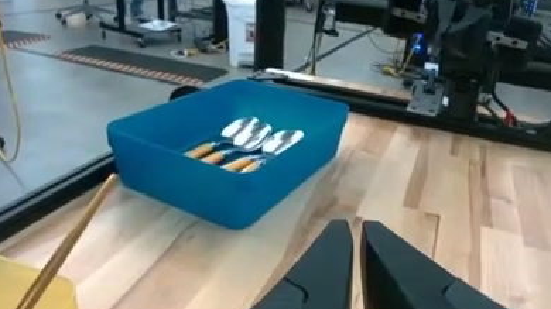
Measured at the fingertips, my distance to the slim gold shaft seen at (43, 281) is 232mm.
